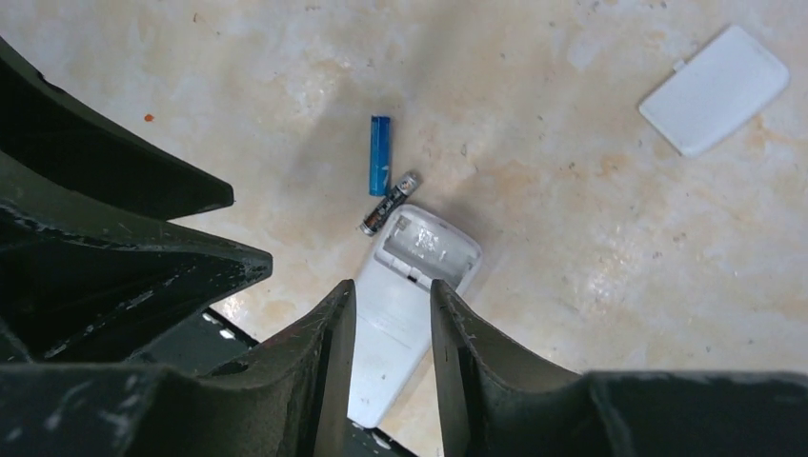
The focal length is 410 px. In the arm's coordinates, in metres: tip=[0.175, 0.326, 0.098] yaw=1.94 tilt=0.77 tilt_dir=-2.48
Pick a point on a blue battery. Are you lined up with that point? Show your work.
Blue battery: pixel (379, 121)
Where the gripper would land if lowered vertically: (434, 249)
Error right in the picture ≈ -0.030 m
Error up in the picture ≈ 0.067 m
Picture right, in the arm's axes = (cos(yaw), sin(yaw)) = (cos(1.94), sin(1.94)) = (-0.361, 0.933)
Picture up, in the arm's axes = (-sin(yaw), cos(yaw)) = (-0.933, -0.361)
Move = error right × picture right + error up × picture up = -0.030 × (-0.361, 0.933) + 0.067 × (-0.933, -0.361) = (-0.052, -0.052) m
Target = tip + move = (0.175, 0.326) + (-0.052, -0.052) = (0.123, 0.274) m
Length of the move = √((-0.052)² + (-0.052)²) = 0.074 m
Lined up (within 0.02 m)? 0.074 ≥ 0.02, so no
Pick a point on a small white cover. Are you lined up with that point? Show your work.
Small white cover: pixel (711, 97)
Where the gripper would land if lowered vertically: (434, 249)
Error right in the picture ≈ 0.123 m
Error up in the picture ≈ 0.075 m
Picture right, in the arm's axes = (cos(yaw), sin(yaw)) = (cos(1.94), sin(1.94)) = (-0.361, 0.933)
Picture up, in the arm's axes = (-sin(yaw), cos(yaw)) = (-0.933, -0.361)
Move = error right × picture right + error up × picture up = 0.123 × (-0.361, 0.933) + 0.075 × (-0.933, -0.361) = (-0.114, 0.088) m
Target = tip + move = (0.175, 0.326) + (-0.114, 0.088) = (0.061, 0.414) m
Length of the move = √((-0.114)² + 0.088²) = 0.144 m
Lined up (within 0.02 m)? 0.144 ≥ 0.02, so no
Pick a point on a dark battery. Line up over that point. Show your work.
Dark battery: pixel (374, 221)
Where the gripper would land if lowered vertically: (434, 249)
Error right in the picture ≈ -0.033 m
Error up in the picture ≈ 0.014 m
Picture right, in the arm's axes = (cos(yaw), sin(yaw)) = (cos(1.94), sin(1.94)) = (-0.361, 0.933)
Picture up, in the arm's axes = (-sin(yaw), cos(yaw)) = (-0.933, -0.361)
Move = error right × picture right + error up × picture up = -0.033 × (-0.361, 0.933) + 0.014 × (-0.933, -0.361) = (-0.001, -0.036) m
Target = tip + move = (0.175, 0.326) + (-0.001, -0.036) = (0.174, 0.290) m
Length of the move = √((-0.001)² + (-0.036)²) = 0.036 m
Lined up before the move (within 0.02 m)? 0.036 ≥ 0.02, so no
